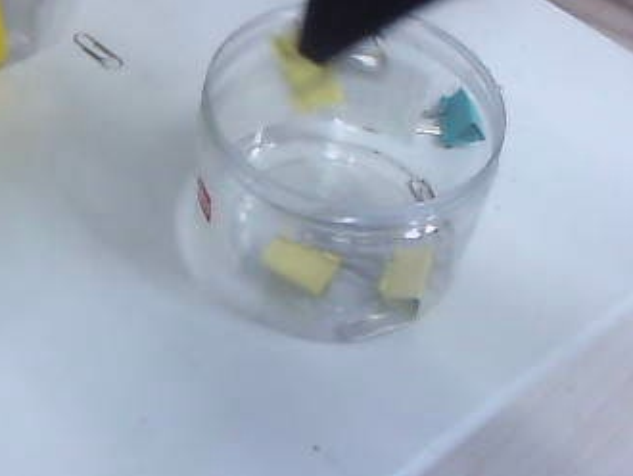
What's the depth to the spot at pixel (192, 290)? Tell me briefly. Close to 30.5 cm.
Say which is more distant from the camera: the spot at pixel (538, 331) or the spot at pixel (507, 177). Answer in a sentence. I think the spot at pixel (507, 177).
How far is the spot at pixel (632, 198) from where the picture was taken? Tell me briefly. Estimated at 36.0 cm.
